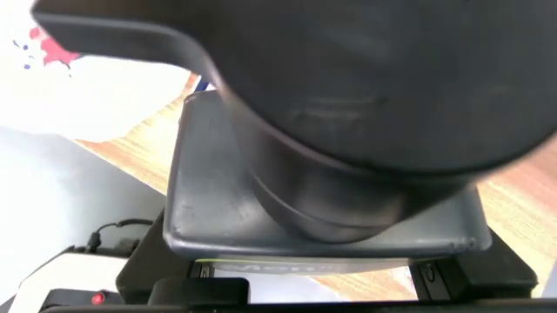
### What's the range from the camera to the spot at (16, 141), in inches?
38.7

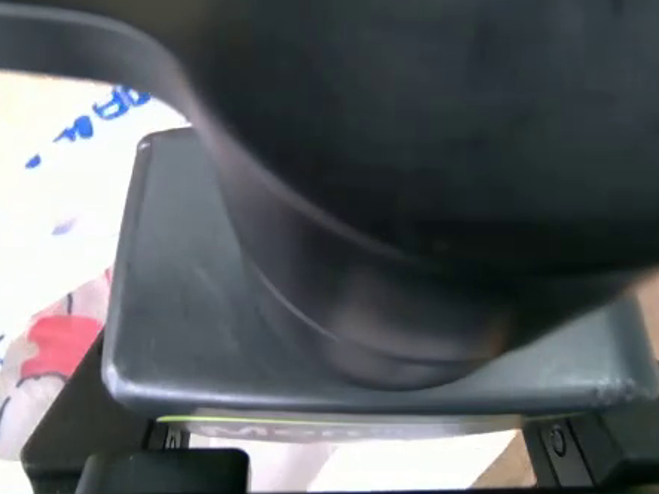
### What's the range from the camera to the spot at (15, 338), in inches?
8.0

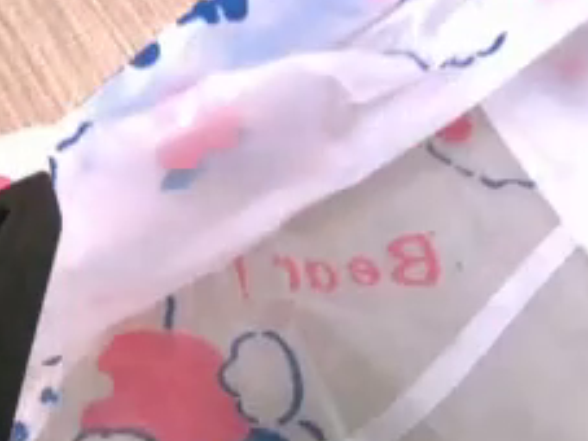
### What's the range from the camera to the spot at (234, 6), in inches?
8.6

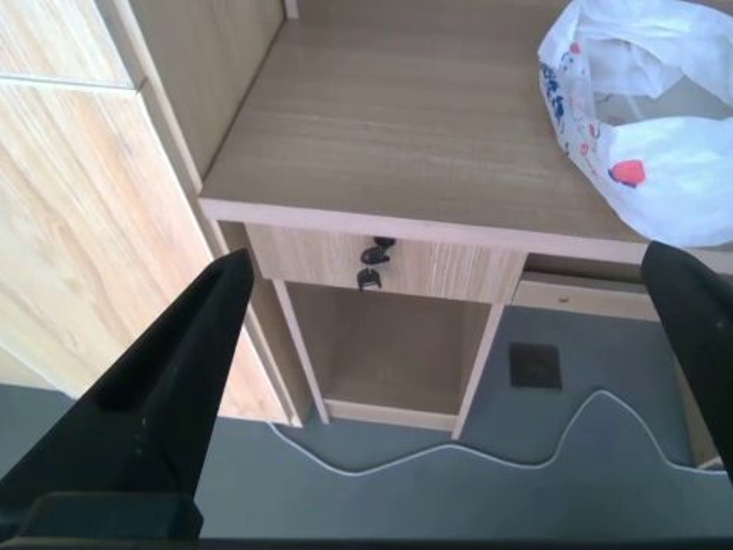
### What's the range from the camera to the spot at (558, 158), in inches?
18.8

